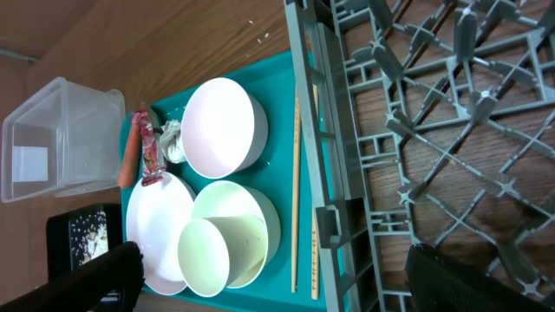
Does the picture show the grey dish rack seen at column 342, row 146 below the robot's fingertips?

no

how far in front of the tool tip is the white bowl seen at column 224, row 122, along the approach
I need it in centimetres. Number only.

29.2

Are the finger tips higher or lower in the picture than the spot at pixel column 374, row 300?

higher

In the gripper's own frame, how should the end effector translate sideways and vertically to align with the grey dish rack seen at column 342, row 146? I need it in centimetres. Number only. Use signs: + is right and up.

[5.6, -2.1]

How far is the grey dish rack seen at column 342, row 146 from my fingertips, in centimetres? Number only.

15.9

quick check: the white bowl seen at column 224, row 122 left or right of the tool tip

left

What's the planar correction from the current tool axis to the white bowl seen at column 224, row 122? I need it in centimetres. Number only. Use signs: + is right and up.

[-7.1, -4.7]

